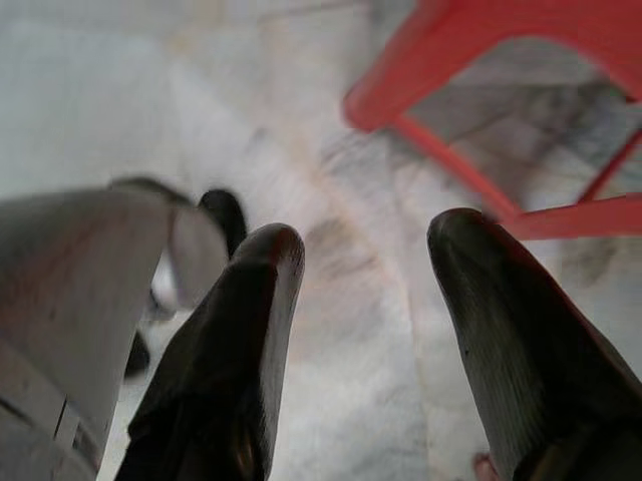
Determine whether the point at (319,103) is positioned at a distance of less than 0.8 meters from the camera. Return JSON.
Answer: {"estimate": true}
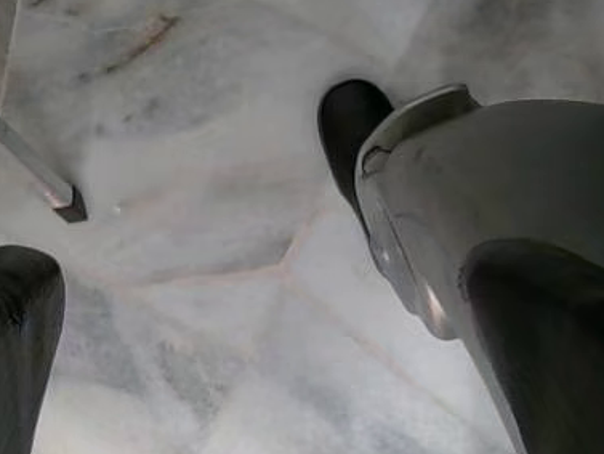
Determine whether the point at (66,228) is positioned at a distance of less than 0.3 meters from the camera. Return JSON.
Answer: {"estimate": false}
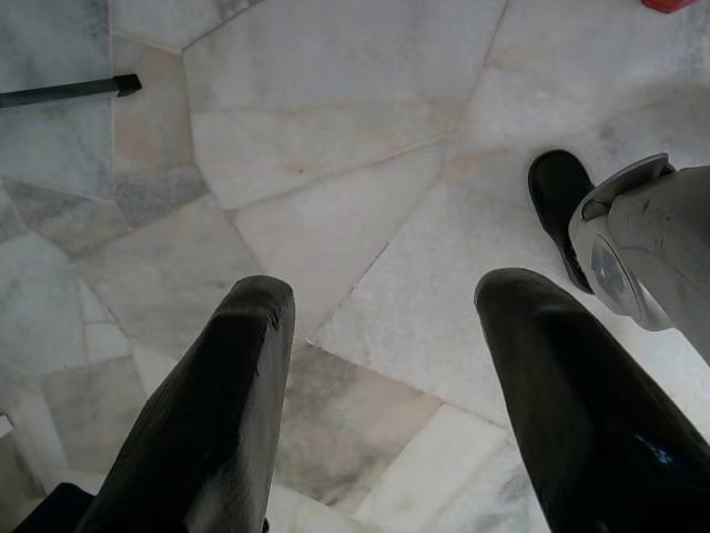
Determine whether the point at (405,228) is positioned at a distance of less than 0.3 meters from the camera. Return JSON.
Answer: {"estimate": false}
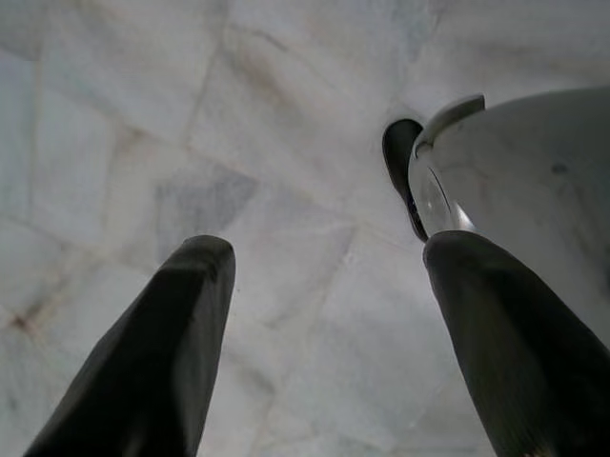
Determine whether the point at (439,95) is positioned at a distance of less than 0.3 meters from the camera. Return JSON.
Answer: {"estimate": false}
